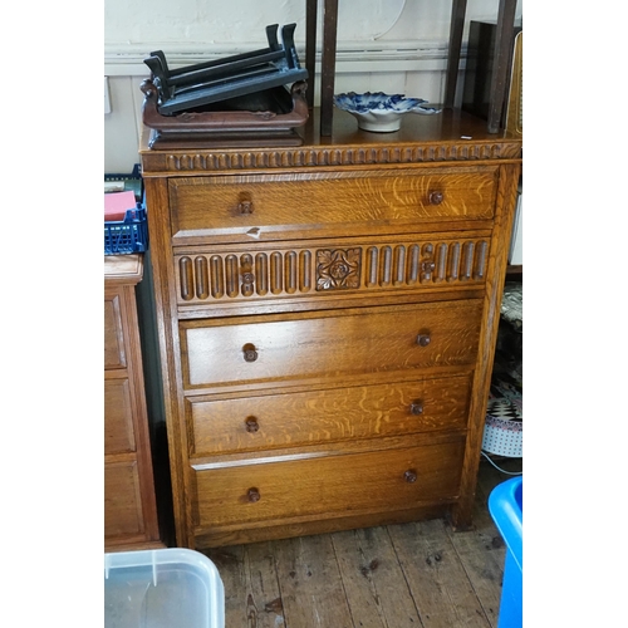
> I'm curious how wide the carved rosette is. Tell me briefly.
About 0.11 m.
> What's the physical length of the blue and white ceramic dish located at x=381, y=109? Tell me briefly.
Roughly 0.26 m.
